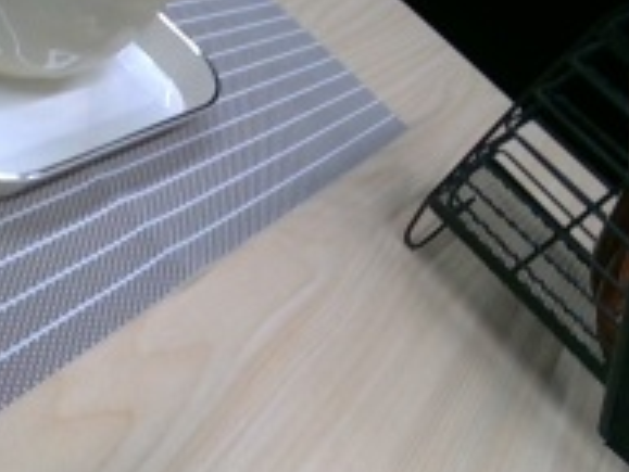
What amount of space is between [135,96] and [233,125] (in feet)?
0.17

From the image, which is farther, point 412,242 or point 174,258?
point 412,242

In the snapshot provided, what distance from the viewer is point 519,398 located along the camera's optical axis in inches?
12.71

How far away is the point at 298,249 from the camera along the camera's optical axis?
297 mm

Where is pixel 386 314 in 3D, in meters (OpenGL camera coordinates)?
(0.029, -0.033, -0.304)

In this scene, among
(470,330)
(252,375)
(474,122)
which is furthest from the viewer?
(474,122)

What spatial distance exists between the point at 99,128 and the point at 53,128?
0.02 metres

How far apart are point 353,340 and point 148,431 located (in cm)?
10.4

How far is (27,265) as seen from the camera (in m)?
0.21

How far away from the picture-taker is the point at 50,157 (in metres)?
0.24

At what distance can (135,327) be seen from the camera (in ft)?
0.72

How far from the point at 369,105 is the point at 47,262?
254mm

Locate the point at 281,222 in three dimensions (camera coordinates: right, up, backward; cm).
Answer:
(-1.5, 0.5, -30.2)

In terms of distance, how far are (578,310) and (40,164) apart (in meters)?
0.30

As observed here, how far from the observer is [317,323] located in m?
0.28

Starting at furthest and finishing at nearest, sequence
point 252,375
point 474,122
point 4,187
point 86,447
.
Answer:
point 474,122 > point 252,375 > point 4,187 > point 86,447

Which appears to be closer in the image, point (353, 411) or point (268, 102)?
point (353, 411)

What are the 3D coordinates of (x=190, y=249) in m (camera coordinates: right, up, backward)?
(-0.046, -0.005, -0.257)

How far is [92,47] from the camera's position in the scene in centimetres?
23.6

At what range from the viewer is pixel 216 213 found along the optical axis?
28.0cm

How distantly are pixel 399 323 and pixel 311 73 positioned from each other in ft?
0.56

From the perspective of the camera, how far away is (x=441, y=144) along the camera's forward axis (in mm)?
450
